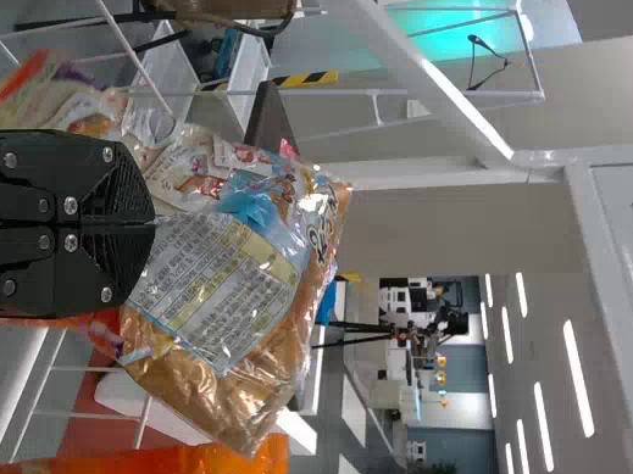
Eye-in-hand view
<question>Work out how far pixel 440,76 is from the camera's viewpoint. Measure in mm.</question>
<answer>About 261 millimetres</answer>
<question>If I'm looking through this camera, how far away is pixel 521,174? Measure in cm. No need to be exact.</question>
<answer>About 31 centimetres</answer>
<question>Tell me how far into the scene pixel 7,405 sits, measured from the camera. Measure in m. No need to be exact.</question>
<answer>About 0.29 metres</answer>
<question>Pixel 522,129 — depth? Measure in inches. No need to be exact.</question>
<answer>About 71 inches</answer>
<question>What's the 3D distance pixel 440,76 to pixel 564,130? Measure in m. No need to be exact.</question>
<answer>About 1.74 metres</answer>
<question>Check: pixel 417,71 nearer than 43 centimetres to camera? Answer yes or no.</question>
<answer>Yes</answer>
